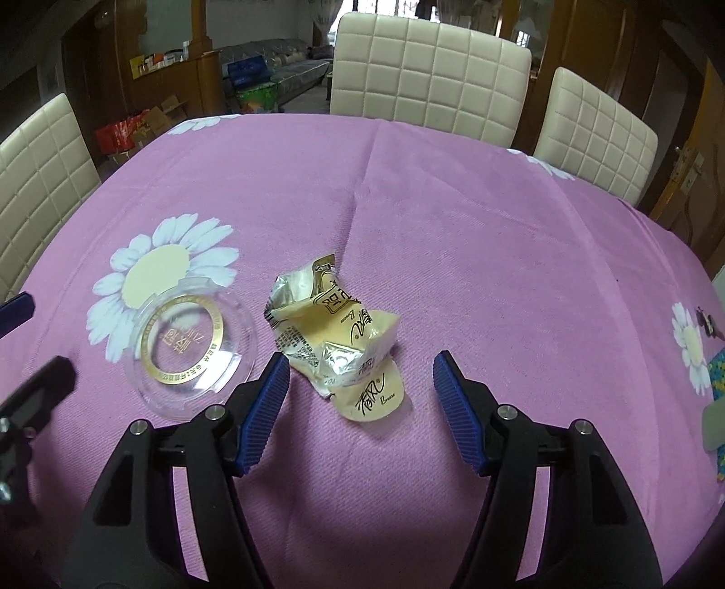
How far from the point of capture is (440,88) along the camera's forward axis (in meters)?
0.425

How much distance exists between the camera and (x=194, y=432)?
6.3 cm

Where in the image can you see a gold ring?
(190, 344)

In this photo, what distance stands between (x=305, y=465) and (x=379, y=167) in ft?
0.850

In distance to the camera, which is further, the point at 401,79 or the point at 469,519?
the point at 401,79

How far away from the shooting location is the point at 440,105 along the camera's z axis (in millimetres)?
450

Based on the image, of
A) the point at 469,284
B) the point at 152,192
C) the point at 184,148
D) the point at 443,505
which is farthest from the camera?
the point at 184,148

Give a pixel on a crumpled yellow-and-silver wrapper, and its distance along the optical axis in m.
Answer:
(335, 325), 0.125 m

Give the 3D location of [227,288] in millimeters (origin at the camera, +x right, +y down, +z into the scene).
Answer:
(-85, -2, 162)

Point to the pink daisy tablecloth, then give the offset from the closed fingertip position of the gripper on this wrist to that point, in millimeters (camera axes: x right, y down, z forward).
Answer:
(453, 217), offset (76, -99, 93)

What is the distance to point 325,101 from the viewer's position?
8.717 feet

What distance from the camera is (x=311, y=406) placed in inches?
4.91

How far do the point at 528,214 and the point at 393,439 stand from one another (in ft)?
0.808

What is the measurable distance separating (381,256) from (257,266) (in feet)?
0.271

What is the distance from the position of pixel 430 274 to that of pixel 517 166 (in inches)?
10.51

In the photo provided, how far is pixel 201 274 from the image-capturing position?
16.7 centimetres

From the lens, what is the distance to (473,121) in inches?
17.81

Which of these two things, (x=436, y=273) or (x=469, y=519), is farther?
(x=436, y=273)

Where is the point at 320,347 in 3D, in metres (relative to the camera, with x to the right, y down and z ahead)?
(-0.019, 0.025, 0.124)

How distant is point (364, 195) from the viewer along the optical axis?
0.754 ft
